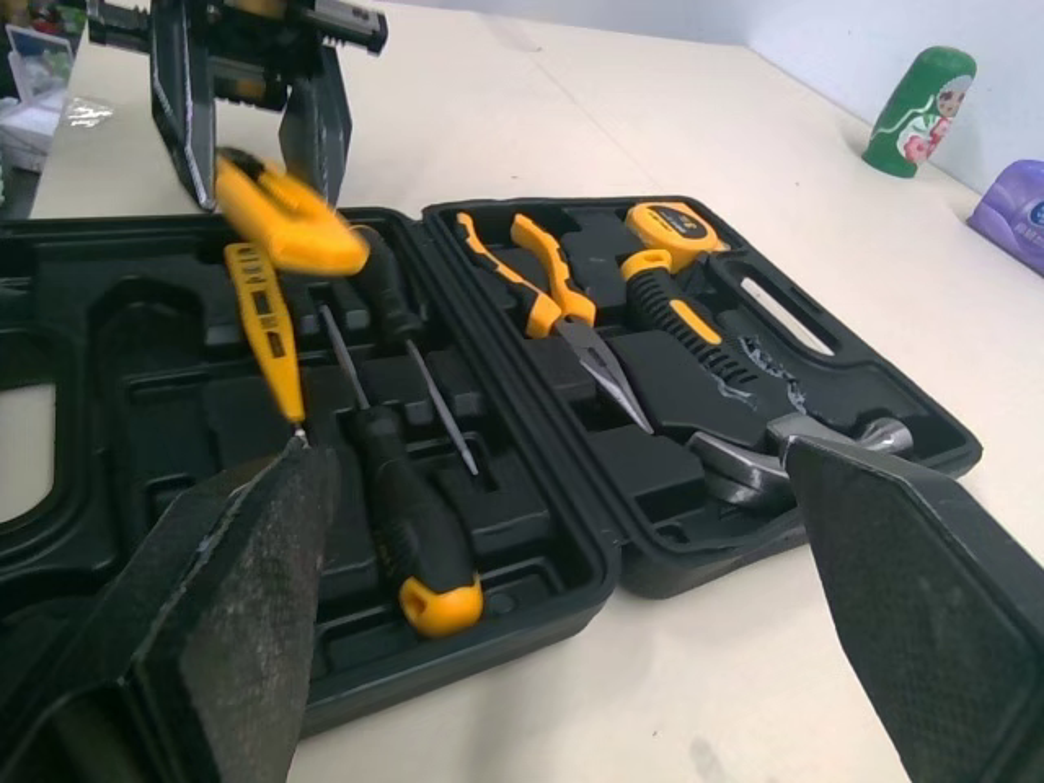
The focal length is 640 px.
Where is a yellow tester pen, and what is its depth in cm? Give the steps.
Position in the image: (263, 309)
Edge pixels: (251, 345), (292, 332)
Size in pixels = √((292 - 251)² + (345 - 332)²) = 43 px
Physical size ≈ 1.5 cm
Distance = focal length · physical size / size in pixels = 640 · 1.5 / 43 = 22.3 cm
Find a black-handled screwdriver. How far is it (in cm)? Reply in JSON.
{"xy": [418, 537], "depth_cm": 18.3}
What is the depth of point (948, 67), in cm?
55.5
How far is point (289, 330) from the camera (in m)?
0.242
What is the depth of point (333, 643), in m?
0.175
